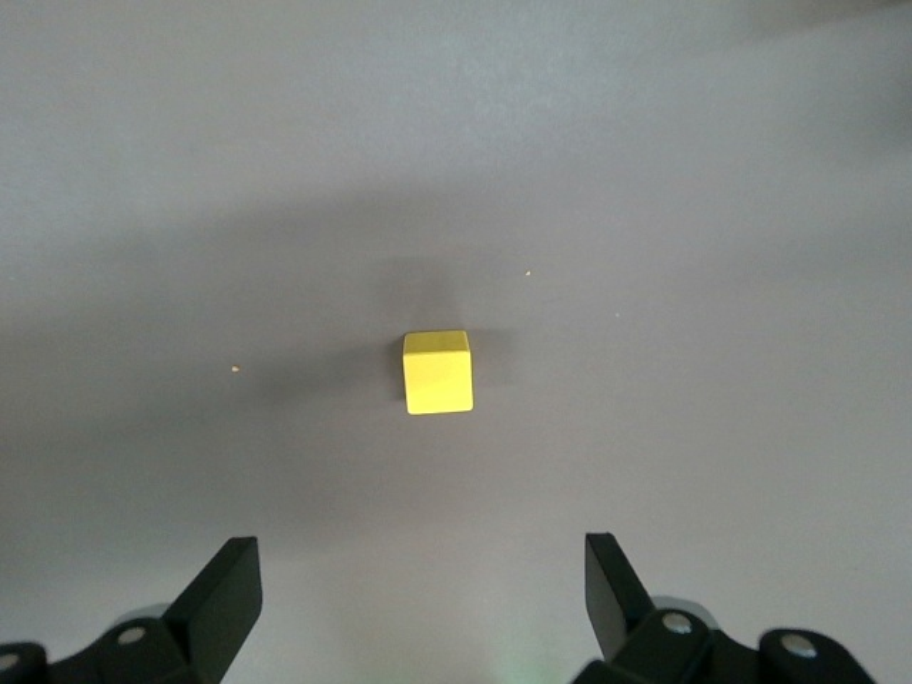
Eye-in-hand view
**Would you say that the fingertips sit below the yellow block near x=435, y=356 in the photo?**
Yes.

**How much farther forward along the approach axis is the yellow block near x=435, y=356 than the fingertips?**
250 mm.

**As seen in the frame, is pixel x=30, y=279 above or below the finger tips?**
Above.

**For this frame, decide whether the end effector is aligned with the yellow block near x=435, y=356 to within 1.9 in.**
Yes.

